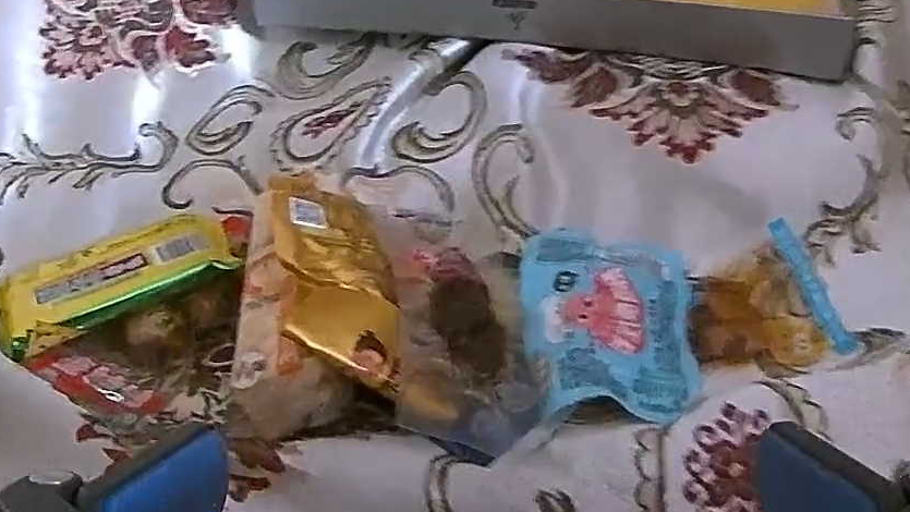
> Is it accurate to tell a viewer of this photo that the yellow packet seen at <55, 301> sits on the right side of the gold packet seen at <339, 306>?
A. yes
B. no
B
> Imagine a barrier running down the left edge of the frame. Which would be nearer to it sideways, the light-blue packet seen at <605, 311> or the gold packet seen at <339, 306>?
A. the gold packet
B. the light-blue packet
A
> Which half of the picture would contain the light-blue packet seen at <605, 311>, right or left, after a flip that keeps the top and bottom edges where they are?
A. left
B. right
A
